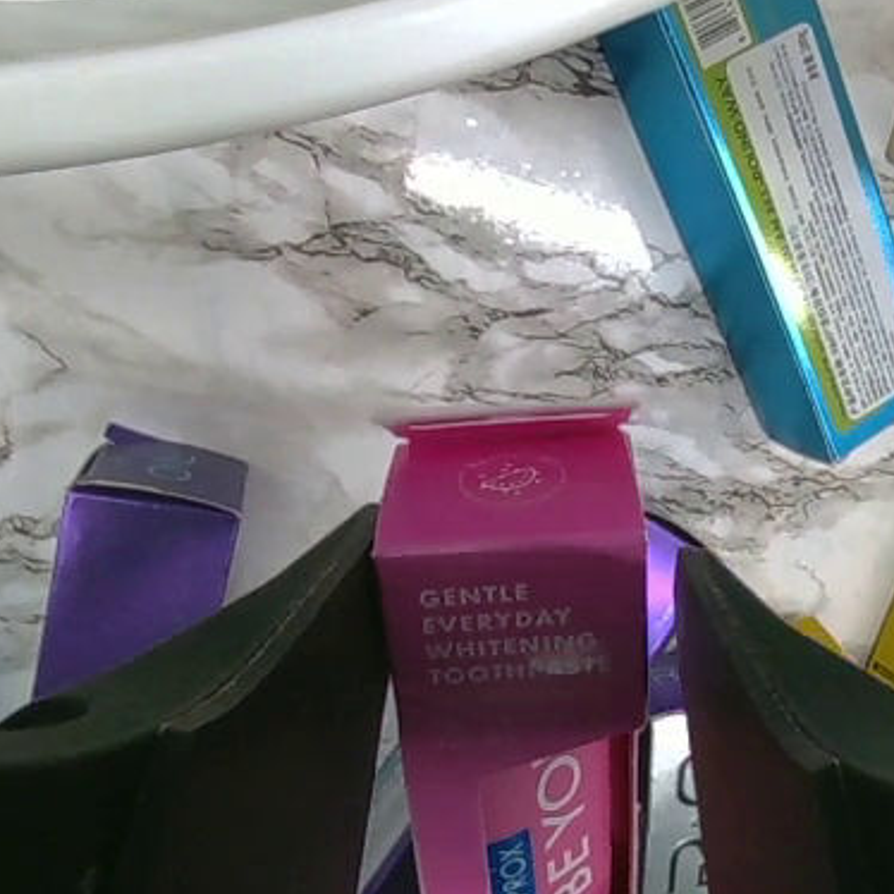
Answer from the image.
Is the white basket seen at column 13, row 20 farther from the gripper's fingertips than 0.1 m, taking the shortest straight path? yes
If the pink carton seen at column 512, row 574 stays put, which way does the white basket seen at column 13, row 20 go to reach it, right or left? right
To get to the white basket seen at column 13, row 20, what vertical direction in the photo does the pink carton seen at column 512, row 574 need to move in? up
Does sliding the blue carton seen at column 730, row 84 across to the pink toothpaste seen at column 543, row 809 bring it closer to the camera or take it farther from the camera? closer
